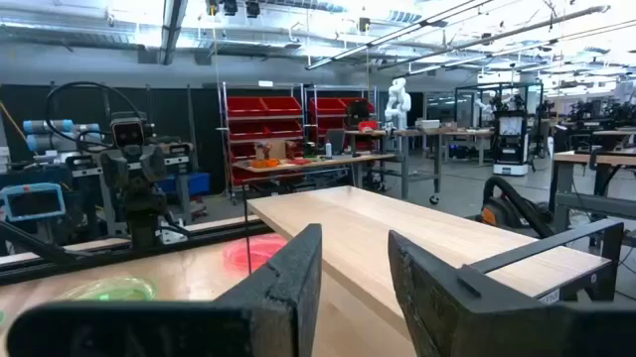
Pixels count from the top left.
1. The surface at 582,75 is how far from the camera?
4.88 meters
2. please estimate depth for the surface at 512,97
5.26 meters
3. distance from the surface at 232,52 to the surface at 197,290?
4.92 meters
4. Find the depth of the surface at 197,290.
0.53 meters
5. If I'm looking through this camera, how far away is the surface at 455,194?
4.23 meters
